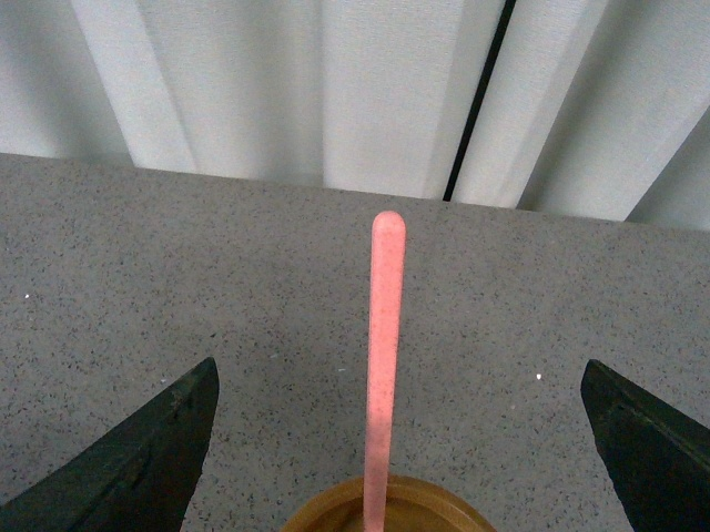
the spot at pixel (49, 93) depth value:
39.6 centimetres
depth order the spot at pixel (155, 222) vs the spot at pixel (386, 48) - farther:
the spot at pixel (155, 222)
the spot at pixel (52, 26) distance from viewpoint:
36.6 centimetres
